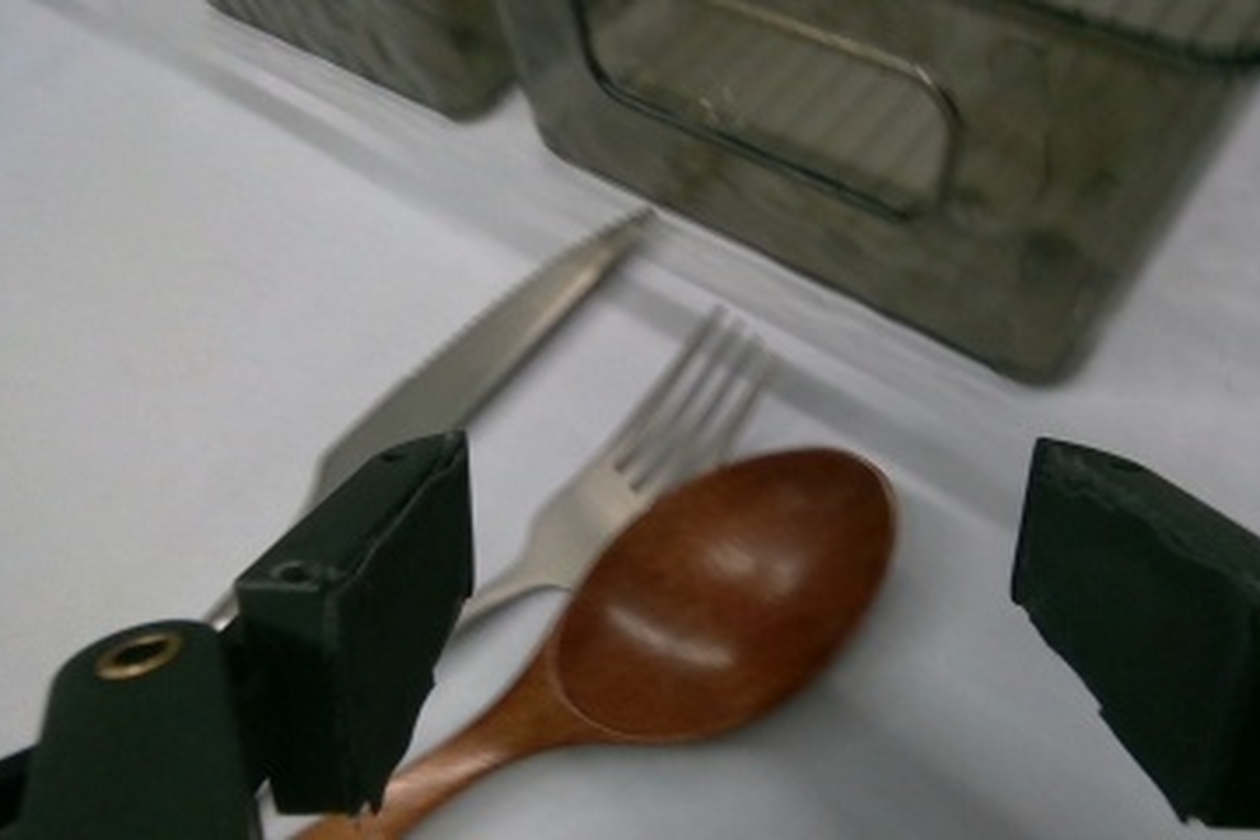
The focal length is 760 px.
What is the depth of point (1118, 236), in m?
0.116
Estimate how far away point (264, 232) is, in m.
0.214
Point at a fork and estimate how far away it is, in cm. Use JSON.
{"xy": [663, 449], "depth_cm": 16.0}
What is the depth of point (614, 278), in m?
0.186
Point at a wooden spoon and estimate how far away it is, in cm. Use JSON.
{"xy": [715, 586], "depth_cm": 14.0}
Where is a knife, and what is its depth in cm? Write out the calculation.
Position in the image: (470, 358)
Endpoints: (311, 506), (654, 212)
Size in the image = sqrt((654 - 311)^2 + (506 - 212)^2) = 452 px
Actual size: about 10.5 cm
Depth = focal length * actual size / size in the image = 760 * 10.5 / 452 = 17.7 cm
